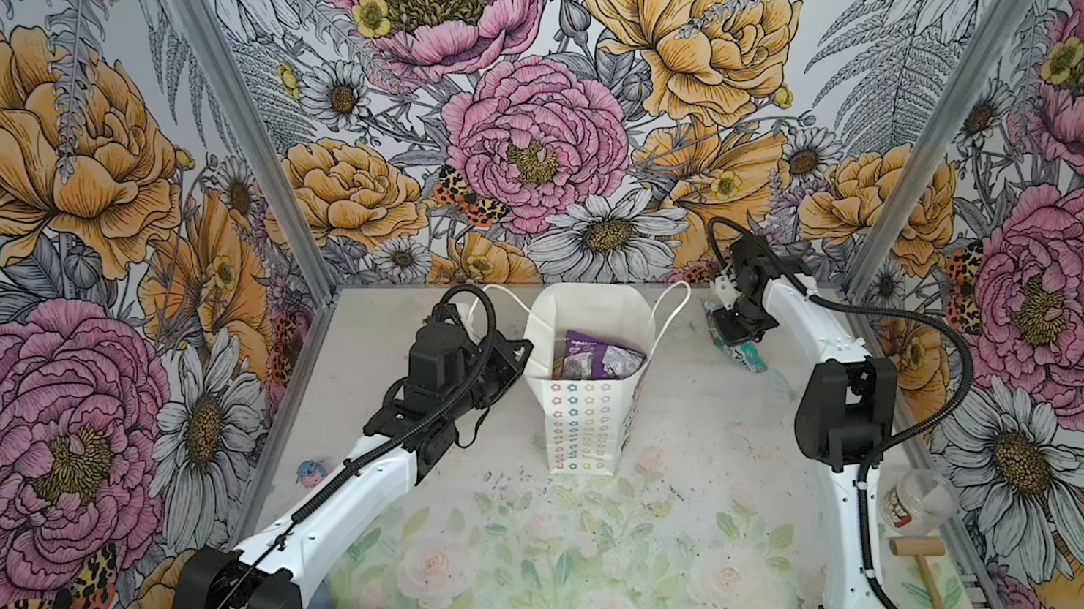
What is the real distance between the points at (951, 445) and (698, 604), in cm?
54.8
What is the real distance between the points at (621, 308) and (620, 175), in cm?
30.5
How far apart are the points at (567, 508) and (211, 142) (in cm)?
82.1
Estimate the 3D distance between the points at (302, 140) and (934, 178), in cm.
115.0
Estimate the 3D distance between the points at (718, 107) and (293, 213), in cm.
82.6
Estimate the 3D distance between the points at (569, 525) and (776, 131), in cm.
77.7
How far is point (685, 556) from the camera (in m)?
0.866
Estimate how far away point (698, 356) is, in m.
1.127
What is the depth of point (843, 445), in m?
0.652
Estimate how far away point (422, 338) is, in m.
0.631
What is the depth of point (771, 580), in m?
0.846
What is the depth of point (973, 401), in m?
0.928
